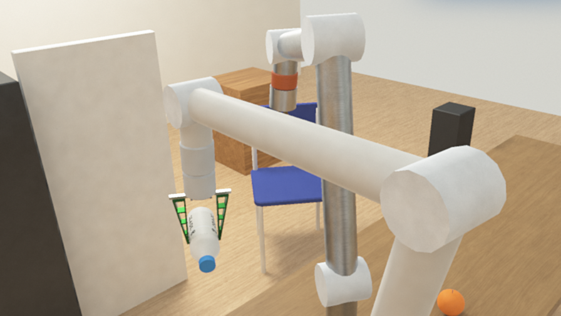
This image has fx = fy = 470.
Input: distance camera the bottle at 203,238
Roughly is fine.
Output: 34 inches
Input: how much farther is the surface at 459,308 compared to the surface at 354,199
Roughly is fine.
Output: 7 inches
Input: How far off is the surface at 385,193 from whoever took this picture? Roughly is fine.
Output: 16 inches
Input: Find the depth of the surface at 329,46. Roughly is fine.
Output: 33 inches
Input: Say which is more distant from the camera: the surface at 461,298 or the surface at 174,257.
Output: the surface at 174,257
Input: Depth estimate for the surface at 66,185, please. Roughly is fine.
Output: 79 inches
